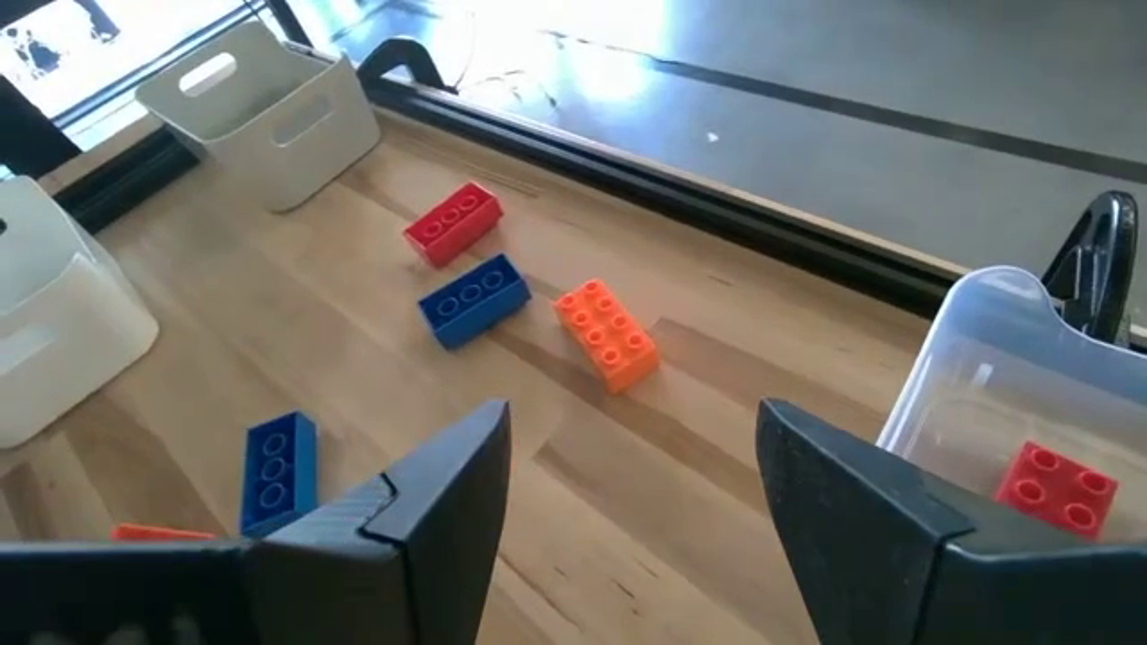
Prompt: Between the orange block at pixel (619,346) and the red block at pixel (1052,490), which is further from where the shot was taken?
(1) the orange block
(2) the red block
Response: 1

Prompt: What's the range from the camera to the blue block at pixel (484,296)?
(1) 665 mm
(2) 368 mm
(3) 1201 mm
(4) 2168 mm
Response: 2

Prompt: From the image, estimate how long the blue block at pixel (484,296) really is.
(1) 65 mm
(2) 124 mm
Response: 1

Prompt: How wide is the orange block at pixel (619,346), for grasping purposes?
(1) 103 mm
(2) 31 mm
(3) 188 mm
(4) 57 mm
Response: 2

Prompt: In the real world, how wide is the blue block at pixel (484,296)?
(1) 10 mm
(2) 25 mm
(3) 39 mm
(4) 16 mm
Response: 3

